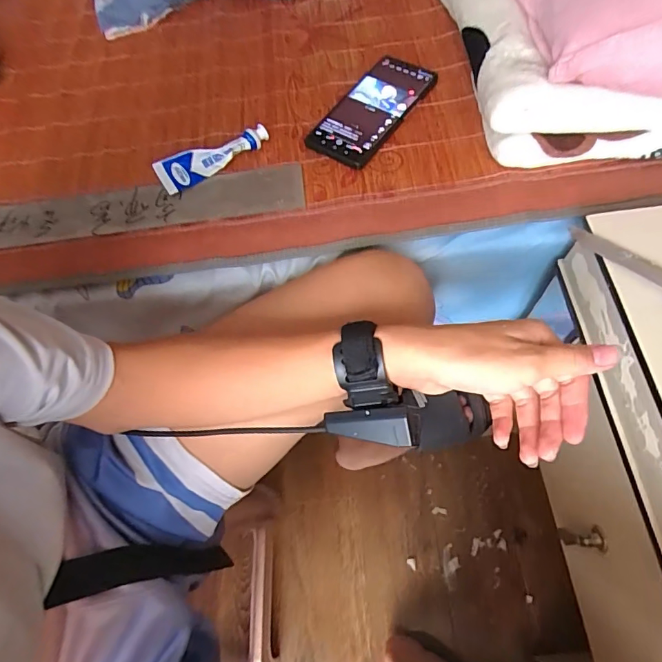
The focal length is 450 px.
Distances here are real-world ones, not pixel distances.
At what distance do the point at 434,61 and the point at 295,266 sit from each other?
0.321 m

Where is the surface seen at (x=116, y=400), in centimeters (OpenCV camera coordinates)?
(-16.6, 5.4, 35.3)

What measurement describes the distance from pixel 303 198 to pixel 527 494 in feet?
2.163

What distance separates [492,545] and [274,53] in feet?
2.757

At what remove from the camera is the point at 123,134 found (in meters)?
0.551

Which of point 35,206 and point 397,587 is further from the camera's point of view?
point 397,587

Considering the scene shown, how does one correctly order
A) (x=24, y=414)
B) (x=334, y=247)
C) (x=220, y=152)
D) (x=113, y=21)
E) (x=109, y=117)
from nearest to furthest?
(x=24, y=414)
(x=334, y=247)
(x=220, y=152)
(x=109, y=117)
(x=113, y=21)

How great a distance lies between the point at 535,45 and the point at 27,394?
52.5cm

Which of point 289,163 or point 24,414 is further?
point 289,163

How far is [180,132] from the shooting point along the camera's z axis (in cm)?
54.1

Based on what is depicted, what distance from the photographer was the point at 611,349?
1.012ft

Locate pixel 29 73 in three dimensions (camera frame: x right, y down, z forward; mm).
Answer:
(-421, -360, 636)

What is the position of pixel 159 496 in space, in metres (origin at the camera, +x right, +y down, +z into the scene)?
(-0.161, 0.155, 0.427)

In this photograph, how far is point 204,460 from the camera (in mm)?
416

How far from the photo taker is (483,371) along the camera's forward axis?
301mm

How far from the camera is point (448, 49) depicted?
56.1cm

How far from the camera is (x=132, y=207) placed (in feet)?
1.600

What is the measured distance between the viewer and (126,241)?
47.8 centimetres

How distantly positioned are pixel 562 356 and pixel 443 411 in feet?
1.720

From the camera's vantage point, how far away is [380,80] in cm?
52.7

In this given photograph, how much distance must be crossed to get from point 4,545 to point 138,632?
0.465ft

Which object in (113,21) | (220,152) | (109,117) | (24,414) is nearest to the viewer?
(24,414)

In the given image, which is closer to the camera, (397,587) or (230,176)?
(230,176)
